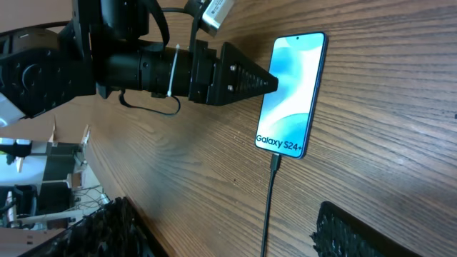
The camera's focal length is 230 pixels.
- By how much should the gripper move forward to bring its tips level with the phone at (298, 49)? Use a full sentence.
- For the fingertips to be even with the phone, the arm must advance 9.4 in.
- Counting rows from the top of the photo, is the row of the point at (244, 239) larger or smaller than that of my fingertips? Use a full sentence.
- The row number is larger for the point at (244, 239).
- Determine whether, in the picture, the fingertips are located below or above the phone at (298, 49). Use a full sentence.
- In the picture, the fingertips are below the phone at (298, 49).
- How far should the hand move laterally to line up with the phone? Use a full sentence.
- The lateral shift required before the jaws line up with the phone is 3.6 in right.
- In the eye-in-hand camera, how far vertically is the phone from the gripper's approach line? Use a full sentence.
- The vertical component of the phone's offset from the gripper axis, in the wrist image, is 1.5 in up.
